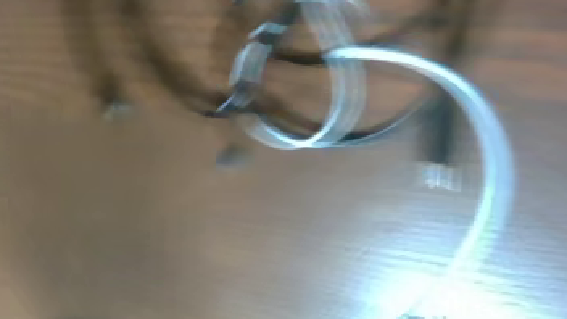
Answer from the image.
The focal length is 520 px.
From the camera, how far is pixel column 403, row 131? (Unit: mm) 288 millimetres.
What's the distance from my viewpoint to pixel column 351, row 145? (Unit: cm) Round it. 30 centimetres.
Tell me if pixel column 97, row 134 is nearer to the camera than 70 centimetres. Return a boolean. True
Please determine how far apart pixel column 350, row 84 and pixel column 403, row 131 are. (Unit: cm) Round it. 4 centimetres.
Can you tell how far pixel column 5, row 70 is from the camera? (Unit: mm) 446 millimetres.
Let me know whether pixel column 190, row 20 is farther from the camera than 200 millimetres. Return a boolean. True
